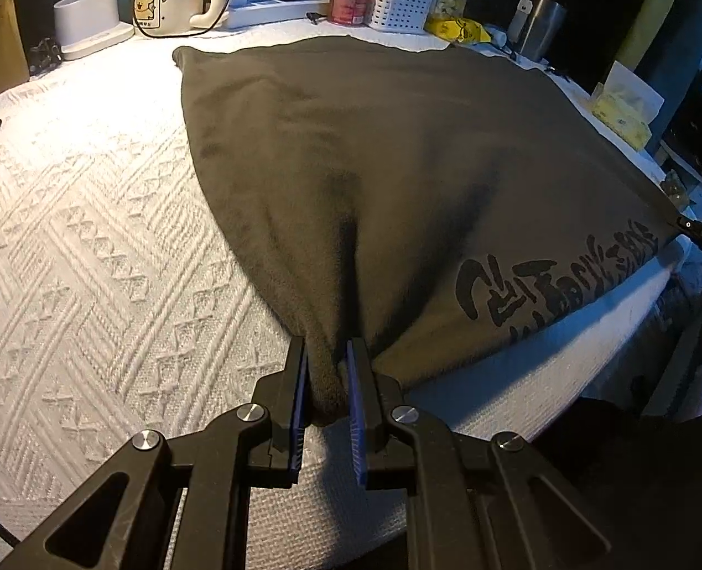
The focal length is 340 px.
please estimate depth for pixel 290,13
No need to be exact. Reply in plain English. I'd say 34 cm.
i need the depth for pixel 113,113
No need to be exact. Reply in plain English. Close to 19 cm.
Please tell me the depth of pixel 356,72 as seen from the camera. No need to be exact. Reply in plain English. Roughly 26 cm from the viewpoint.
